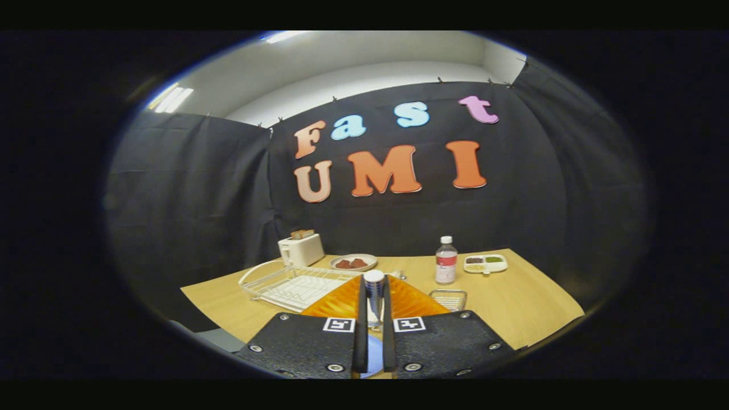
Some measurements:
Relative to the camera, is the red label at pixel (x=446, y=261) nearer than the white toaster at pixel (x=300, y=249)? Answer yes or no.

yes

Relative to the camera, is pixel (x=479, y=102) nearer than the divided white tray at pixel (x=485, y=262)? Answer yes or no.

no

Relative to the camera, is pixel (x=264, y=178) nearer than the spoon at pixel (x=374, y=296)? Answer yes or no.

no

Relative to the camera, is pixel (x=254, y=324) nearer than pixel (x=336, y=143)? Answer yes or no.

yes

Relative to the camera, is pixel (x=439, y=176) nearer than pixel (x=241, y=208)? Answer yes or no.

yes

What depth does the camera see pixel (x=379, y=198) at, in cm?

84.3

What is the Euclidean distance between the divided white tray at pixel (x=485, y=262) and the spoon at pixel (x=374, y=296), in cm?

57.9

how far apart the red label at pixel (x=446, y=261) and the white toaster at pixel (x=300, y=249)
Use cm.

54.4

